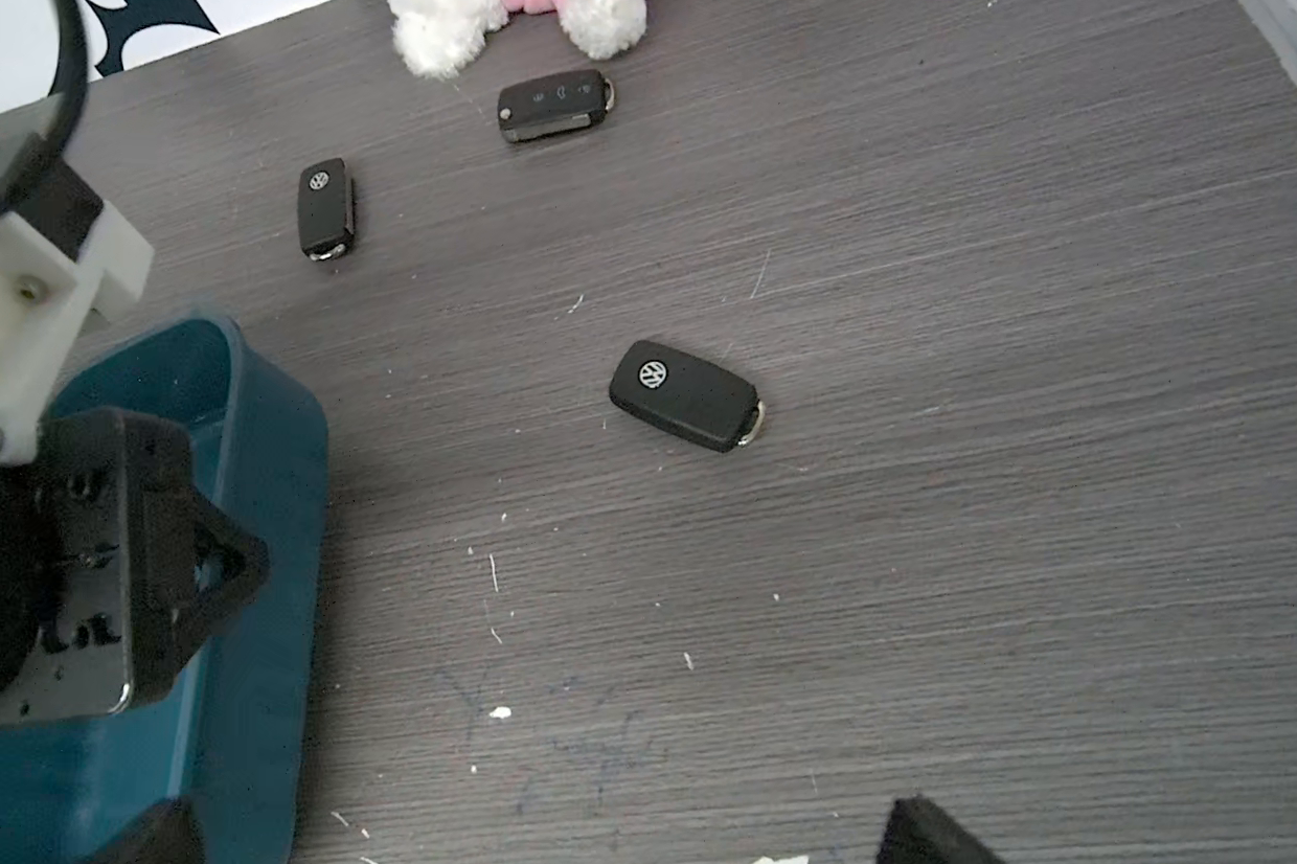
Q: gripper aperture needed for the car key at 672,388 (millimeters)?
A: Best guess: 34mm.
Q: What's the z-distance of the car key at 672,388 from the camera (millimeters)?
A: 316mm or so.
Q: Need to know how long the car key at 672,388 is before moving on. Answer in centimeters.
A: Best guess, 6.9cm.
